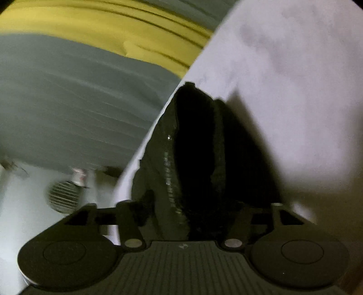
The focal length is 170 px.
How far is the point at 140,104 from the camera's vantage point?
3.760ft

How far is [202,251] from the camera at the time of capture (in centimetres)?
5.3

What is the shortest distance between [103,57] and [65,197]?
166.9 cm

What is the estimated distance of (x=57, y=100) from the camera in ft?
3.214

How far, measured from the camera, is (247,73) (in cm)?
21.7

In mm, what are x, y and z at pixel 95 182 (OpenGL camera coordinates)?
(-806, -273, -1414)

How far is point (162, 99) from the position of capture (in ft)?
3.705

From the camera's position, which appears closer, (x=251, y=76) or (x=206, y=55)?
(x=251, y=76)

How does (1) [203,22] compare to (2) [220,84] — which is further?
(1) [203,22]

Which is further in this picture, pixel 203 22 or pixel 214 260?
pixel 203 22

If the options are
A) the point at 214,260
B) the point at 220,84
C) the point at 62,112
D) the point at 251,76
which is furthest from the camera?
the point at 62,112

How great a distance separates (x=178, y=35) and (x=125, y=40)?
303 mm

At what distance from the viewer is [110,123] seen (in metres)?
1.252

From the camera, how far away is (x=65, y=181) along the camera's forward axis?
5.687ft

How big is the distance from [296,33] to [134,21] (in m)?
0.886

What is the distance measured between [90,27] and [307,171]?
1.098m

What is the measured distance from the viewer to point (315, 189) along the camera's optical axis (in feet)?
0.361

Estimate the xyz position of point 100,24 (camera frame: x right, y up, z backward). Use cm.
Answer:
(-45.8, 71.4, -65.6)

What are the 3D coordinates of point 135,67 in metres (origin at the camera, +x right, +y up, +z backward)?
(-0.285, 0.520, -0.909)

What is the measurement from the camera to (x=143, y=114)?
1225mm

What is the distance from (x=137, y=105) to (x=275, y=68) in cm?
110.1

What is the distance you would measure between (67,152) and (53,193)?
0.628 m

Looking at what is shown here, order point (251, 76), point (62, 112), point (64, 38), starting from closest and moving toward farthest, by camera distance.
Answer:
point (251, 76) < point (64, 38) < point (62, 112)
